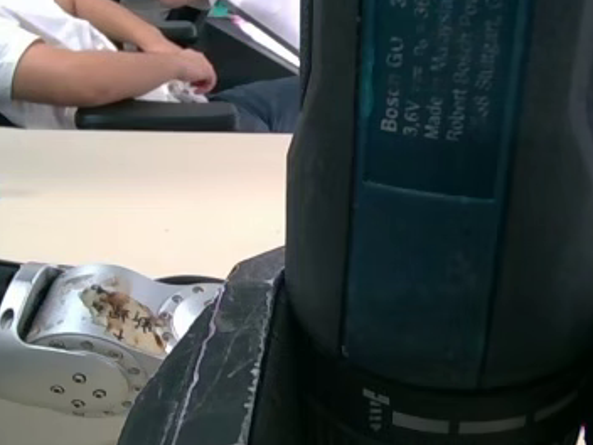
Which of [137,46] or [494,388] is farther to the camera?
[137,46]

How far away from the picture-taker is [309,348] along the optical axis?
2.96 inches

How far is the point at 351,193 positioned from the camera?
0.063 m

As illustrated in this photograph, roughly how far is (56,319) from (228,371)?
0.817 ft

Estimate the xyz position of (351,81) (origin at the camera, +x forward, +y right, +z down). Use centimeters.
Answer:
(6.0, 0.5, -1.3)

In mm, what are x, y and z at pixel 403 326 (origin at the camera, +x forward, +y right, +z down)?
(66, 11, 10)

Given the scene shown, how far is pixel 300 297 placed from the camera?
7.4 cm

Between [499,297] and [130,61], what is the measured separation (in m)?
1.107

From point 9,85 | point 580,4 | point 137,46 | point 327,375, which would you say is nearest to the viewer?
point 580,4

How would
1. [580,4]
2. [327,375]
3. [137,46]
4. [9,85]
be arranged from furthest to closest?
[137,46]
[9,85]
[327,375]
[580,4]

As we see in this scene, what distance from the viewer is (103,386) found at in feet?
0.973

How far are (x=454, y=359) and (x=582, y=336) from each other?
0.015 metres

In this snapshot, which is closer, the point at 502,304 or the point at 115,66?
the point at 502,304

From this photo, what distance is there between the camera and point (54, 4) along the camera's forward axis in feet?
4.175

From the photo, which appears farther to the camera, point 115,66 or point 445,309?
point 115,66

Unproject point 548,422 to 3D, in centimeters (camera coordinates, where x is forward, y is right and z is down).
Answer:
(7.1, 2.8, 2.2)

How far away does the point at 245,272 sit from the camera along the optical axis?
0.082 m

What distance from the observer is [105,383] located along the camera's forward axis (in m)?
0.296

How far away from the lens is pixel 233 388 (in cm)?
6.2

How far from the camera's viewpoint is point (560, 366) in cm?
6.8
